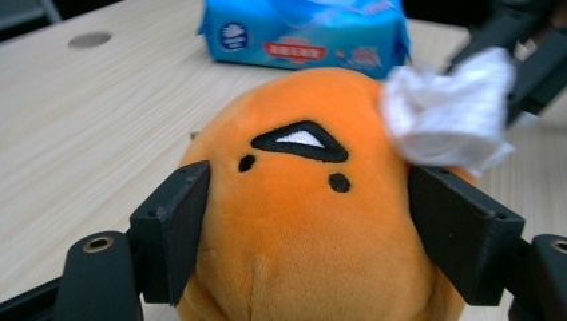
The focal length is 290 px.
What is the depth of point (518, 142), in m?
0.227
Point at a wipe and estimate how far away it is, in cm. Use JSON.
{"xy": [443, 110], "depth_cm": 8.9}
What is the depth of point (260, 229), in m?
0.074
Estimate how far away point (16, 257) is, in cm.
16.1
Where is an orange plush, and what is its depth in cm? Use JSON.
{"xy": [312, 254], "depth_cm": 7.0}
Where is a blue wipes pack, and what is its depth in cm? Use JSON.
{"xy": [284, 34], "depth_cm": 27.3}
